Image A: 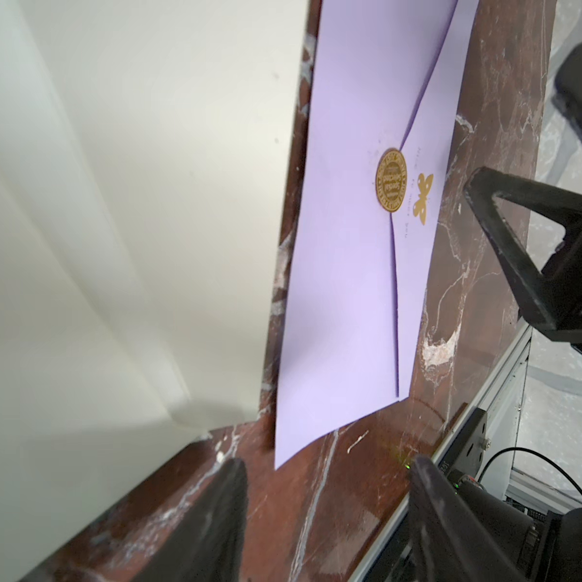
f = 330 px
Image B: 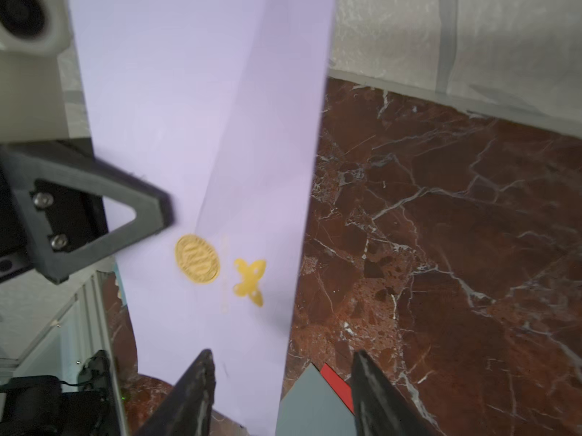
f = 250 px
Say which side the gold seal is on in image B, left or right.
Left.
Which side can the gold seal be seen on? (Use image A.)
Right.
